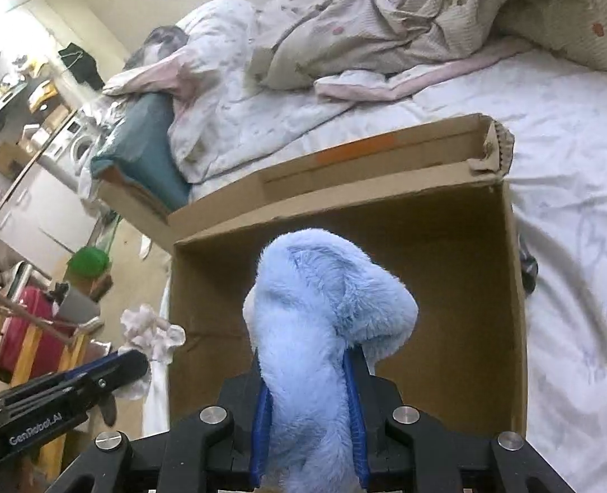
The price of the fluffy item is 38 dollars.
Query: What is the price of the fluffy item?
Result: 38 dollars
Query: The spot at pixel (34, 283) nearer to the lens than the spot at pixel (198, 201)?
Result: No.
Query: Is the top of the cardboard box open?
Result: Yes, the top of the box is open.
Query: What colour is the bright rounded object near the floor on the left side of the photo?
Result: Green
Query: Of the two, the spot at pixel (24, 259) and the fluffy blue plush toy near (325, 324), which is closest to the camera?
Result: The fluffy blue plush toy near (325, 324).
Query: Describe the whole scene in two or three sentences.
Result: A gripper holds a fluffy, light blue item above a cardboard box. The box is beside rumpled bedding in a lived-in room. Assorted household clutter can be seen on the left.
